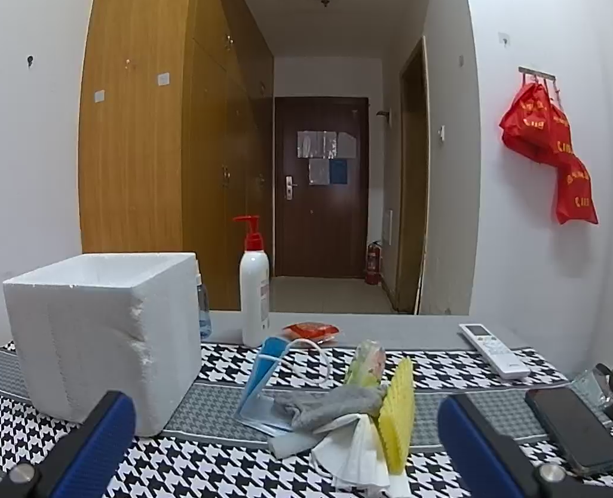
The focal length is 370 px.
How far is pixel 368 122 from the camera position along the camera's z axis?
3.865 meters

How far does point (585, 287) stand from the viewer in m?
1.365

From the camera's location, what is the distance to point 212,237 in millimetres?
2026

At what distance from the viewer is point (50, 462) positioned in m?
0.059

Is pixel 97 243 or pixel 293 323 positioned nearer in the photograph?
pixel 293 323

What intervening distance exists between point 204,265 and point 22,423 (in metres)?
1.603

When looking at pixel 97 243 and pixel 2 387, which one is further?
pixel 97 243

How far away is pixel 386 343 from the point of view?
56.8cm

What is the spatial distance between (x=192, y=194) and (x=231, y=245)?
755 mm

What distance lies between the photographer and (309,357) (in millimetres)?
518

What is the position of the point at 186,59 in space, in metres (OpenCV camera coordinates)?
(-0.540, -0.902, 1.485)

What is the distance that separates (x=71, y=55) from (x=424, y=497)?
206.9 centimetres

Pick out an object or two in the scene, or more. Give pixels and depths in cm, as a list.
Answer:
- blue face mask (263, 380): 34.9 cm
- white remote (494, 347): 49.1 cm
- glossy dark phone (574, 430): 28.3 cm
- ribbed yellow sponge (395, 413): 27.6 cm
- red-capped pump bottle (254, 296): 53.4 cm
- limp grey sock (327, 406): 32.3 cm

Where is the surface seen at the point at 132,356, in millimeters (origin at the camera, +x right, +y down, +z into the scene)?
(-161, 97, 301)

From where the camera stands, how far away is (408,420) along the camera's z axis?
296 millimetres

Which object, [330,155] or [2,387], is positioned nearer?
[2,387]

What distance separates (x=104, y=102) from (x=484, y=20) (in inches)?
70.60

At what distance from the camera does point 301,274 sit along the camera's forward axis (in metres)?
4.157
